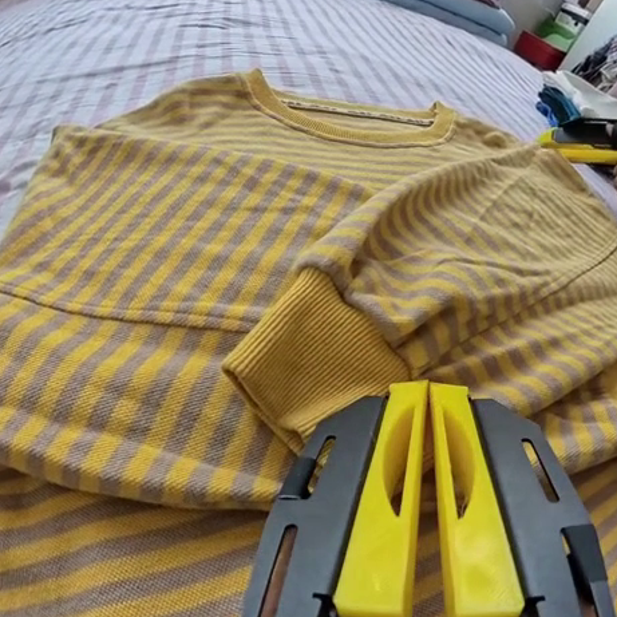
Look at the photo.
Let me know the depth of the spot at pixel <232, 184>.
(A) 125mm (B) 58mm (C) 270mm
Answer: C
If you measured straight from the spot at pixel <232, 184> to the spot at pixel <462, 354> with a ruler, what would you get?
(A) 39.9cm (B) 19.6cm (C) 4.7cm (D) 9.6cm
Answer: B
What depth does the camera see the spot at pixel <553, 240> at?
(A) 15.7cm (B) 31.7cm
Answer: B
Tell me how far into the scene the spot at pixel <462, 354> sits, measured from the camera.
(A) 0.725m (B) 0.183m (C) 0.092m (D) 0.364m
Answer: B
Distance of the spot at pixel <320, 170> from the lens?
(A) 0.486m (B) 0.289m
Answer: B
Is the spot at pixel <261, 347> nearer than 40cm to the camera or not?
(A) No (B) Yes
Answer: B
